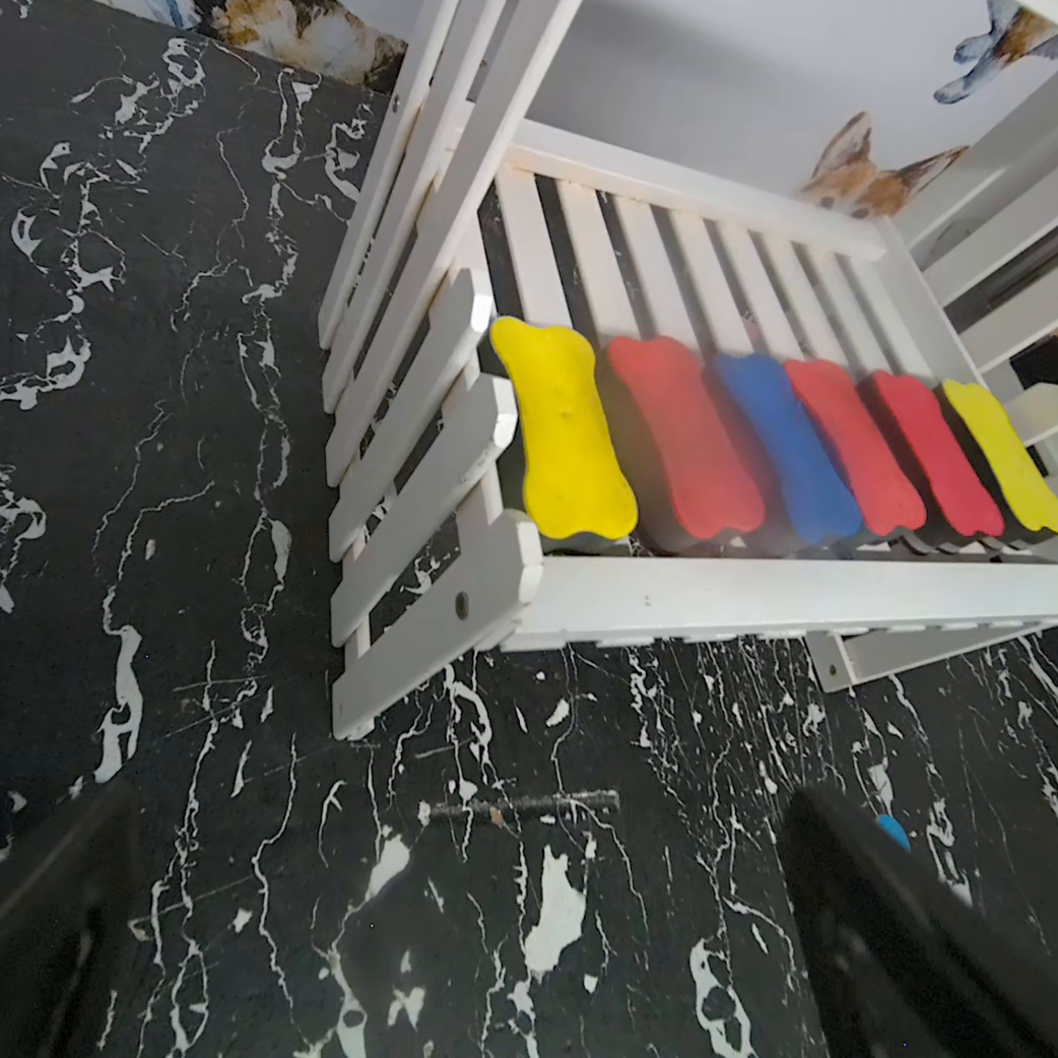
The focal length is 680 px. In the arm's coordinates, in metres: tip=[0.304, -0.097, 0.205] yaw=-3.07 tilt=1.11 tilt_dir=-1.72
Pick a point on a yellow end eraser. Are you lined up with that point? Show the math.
Yellow end eraser: at (569, 430)
Where the gripper would land if lowered straight down: (251, 886)
Error right in the picture ≈ 0.054 m
Error up in the picture ≈ 0.104 m
Picture right, in the arm's axes = (cos(yaw), sin(yaw)) = (cos(-3.07), sin(-3.07)) = (-0.997, -0.072)
Picture up, in the arm's axes = (-sin(yaw), cos(yaw)) = (0.072, -0.997)
Move = error right × picture right + error up × picture up = 0.054 × (-0.997, -0.072) + 0.104 × (0.072, -0.997) = (-0.046, -0.108) m
Target = tip + move = (0.304, -0.097) + (-0.046, -0.108) = (0.258, -0.205) m
Distance to move = √((-0.046)² + (-0.108)²) = 0.117 m
Lined up (within 0.02 m)? 0.117 ≥ 0.02, so no
